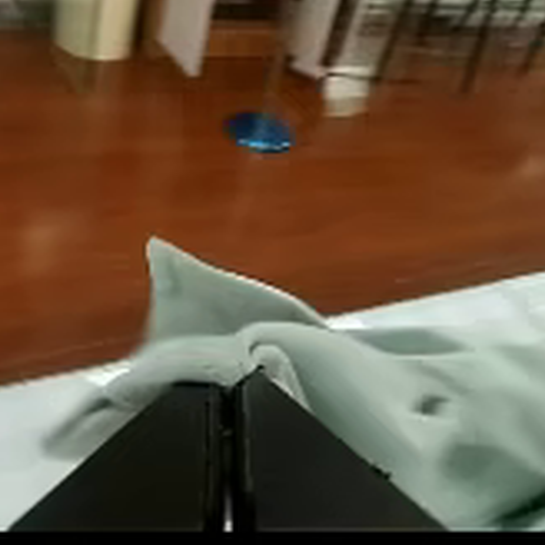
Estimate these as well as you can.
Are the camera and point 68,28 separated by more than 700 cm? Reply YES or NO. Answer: NO
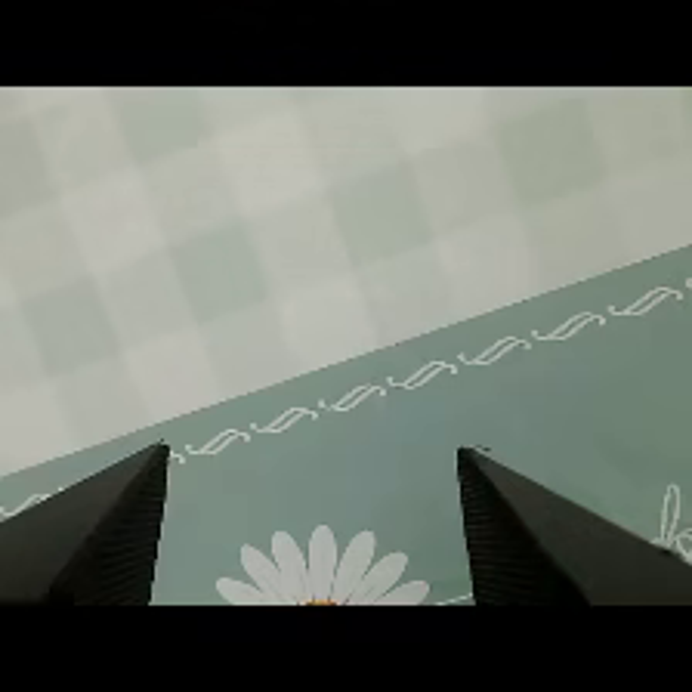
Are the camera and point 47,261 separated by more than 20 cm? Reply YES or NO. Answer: YES
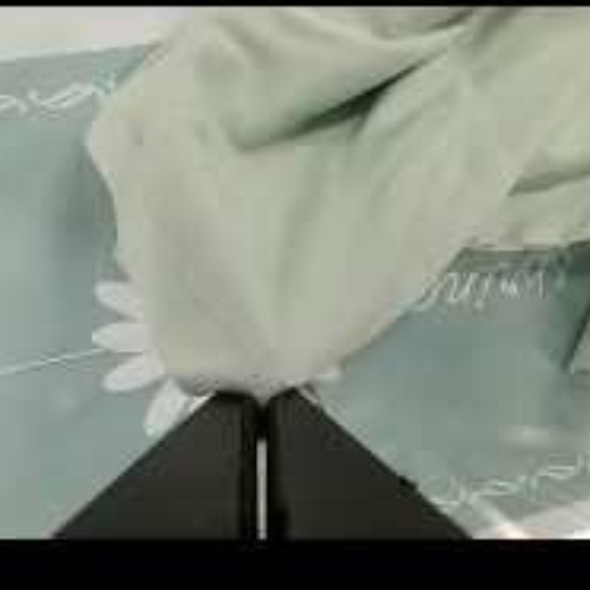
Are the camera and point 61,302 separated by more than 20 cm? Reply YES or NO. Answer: YES
